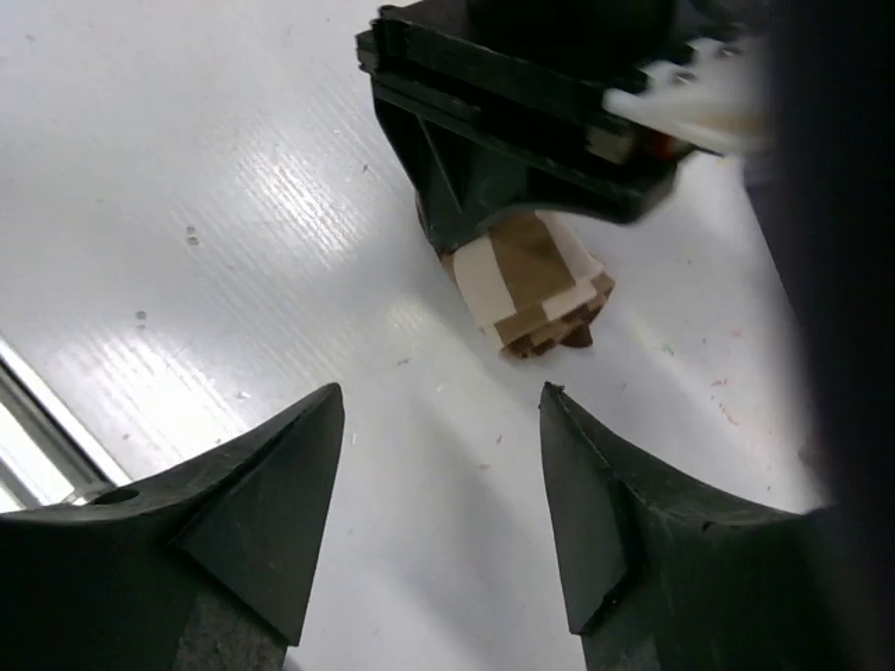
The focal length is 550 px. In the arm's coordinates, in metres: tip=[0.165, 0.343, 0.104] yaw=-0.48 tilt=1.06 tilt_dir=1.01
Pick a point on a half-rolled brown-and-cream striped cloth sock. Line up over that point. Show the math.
Half-rolled brown-and-cream striped cloth sock: at (533, 287)
Spot straight below the gripper: (419, 414)
Gap right in the picture ≈ 0.040 m
Gap up in the picture ≈ 0.045 m
Picture right, in the arm's axes = (cos(yaw), sin(yaw)) = (cos(-0.48), sin(-0.48)) = (0.887, -0.462)
Picture up, in the arm's axes = (-sin(yaw), cos(yaw)) = (0.462, 0.887)
Move = gap right · picture right + gap up · picture up = 0.040 · (0.887, -0.462) + 0.045 · (0.462, 0.887) = (0.056, 0.021) m
New position = tip + move = (0.165, 0.343) + (0.056, 0.021) = (0.221, 0.364) m
Distance to move = √(0.056² + 0.021²) = 0.060 m
Lined up before moving (within 0.02 m)? 0.060 ≥ 0.02, so no
